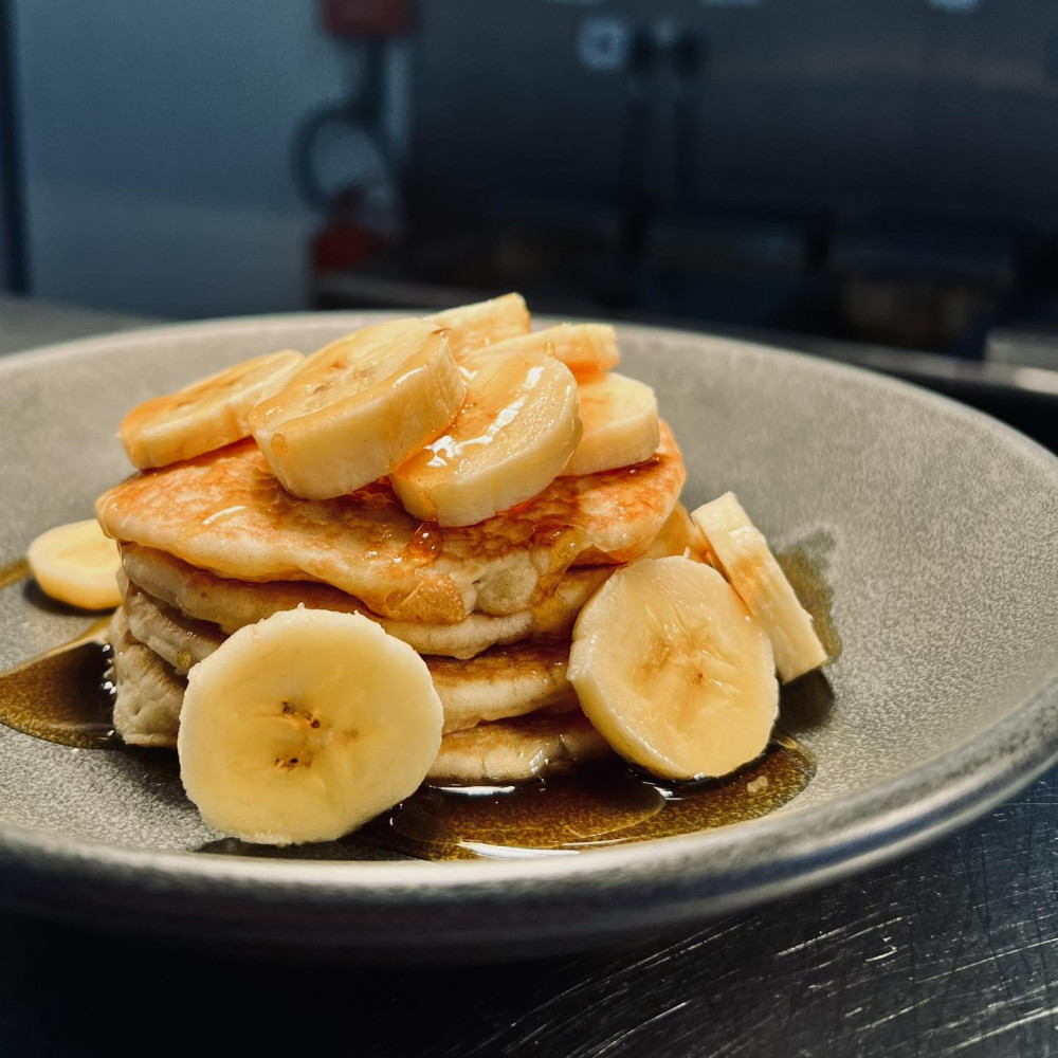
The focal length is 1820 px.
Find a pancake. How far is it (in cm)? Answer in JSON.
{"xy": [388, 537], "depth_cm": 26.0}
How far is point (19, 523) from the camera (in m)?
0.326
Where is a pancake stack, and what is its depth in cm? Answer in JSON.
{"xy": [388, 579], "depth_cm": 25.5}
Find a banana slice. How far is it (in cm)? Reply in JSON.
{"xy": [306, 728], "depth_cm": 23.5}
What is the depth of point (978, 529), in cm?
29.2
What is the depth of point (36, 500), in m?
0.331
